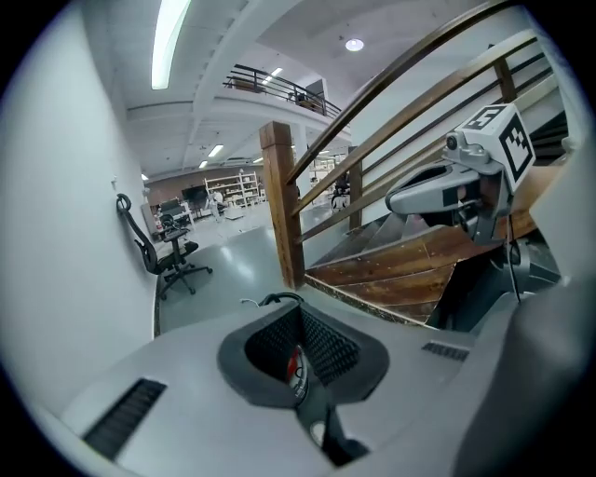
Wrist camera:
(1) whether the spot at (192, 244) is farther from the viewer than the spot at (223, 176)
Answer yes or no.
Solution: no
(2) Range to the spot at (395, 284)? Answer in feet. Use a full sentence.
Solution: The z-distance from the camera to the spot at (395, 284) is 2.3 feet.
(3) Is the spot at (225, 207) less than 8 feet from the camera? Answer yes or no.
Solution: no
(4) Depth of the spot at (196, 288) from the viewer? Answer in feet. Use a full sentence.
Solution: The distance between the lens and the spot at (196, 288) is 4.2 feet.
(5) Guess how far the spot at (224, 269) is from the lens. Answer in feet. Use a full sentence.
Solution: From where the picture was taken, the spot at (224, 269) is about 5.3 feet away.
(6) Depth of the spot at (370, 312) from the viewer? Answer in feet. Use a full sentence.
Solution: The spot at (370, 312) has a depth from the camera of 2.8 feet.
